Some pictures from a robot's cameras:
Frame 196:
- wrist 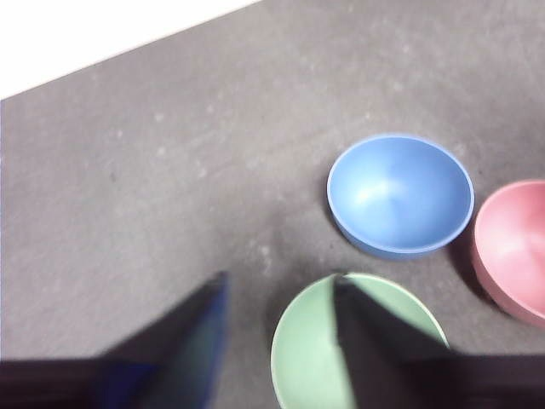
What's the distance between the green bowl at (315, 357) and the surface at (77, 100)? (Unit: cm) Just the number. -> 59.5
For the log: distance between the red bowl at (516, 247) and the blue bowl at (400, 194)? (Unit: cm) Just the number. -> 13.8
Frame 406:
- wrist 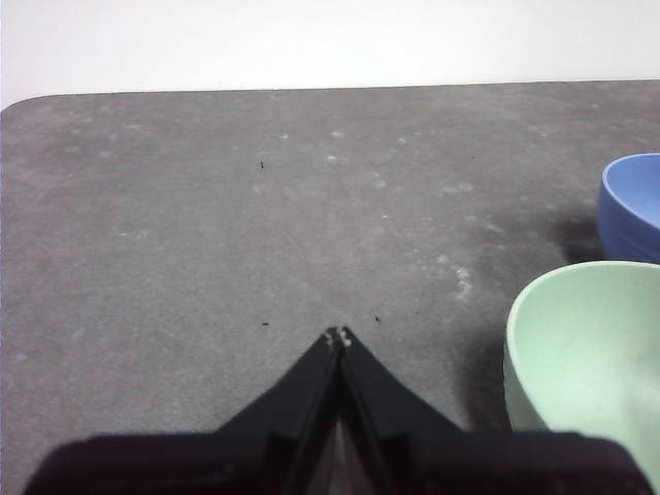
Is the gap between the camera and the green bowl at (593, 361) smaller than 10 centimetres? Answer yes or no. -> no
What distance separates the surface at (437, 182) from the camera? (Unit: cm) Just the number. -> 48.9
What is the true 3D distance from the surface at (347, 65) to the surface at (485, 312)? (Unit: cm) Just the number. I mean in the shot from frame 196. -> 43.8
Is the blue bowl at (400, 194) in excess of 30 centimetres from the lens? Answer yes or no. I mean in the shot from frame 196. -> yes
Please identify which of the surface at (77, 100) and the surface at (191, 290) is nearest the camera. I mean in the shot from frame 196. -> surface at (191, 290)
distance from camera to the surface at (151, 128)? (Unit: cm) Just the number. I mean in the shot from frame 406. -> 60.6
